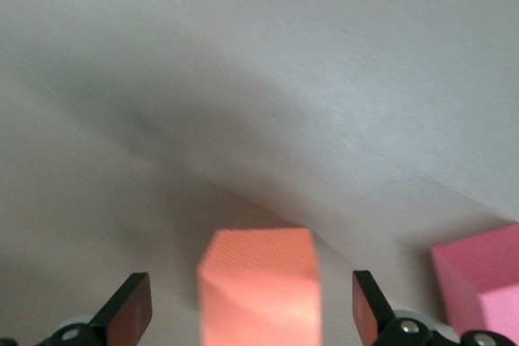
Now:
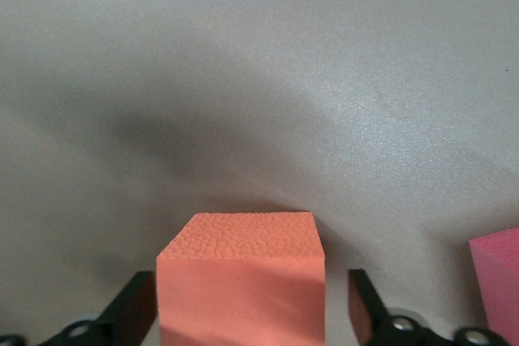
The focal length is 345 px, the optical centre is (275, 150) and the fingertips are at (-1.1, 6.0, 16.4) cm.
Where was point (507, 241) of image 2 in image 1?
[461, 249]
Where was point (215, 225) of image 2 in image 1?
[236, 241]
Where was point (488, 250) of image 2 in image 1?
[446, 256]
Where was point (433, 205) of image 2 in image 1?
[402, 219]
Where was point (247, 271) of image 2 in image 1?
[264, 282]
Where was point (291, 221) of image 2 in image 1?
[293, 237]
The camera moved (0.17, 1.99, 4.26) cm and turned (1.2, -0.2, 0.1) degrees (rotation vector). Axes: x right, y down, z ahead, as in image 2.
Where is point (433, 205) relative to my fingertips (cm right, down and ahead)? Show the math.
In image 1: (402, 219)
Lens distortion: small
Corrected for the turn = (402, 219) rotated by (-1.2, 0.2, -0.1) degrees = (404, 226)
Parallax in x = 404 − 433 = -29 px
Pixels from centre = 404 − 275 = 129 px
Depth = (focal length × move right − pixels from centre × move ahead) / parallax = (345 × 0.17 − 129 × 4.26) / (-29) = (58.65 − 549.54) / (-29) = -490.89 / (-29) = 16.9 cm
Right of the camera = (x − centre x) × depth / focal length = (433 − 275) × 16.9 / 345 = 7.7 cm
Down from the camera = (y − centre y) × depth / focal length = (205 − 150) × 16.9 / 345 = 2.7 cm
Offset = (right, down, depth) − fingertips = (7.7, 2.7, 16.9) − (-1.1, 6.0, 16.4) = (8.8, -3.3, 0.5) cm
Between the fingers? no
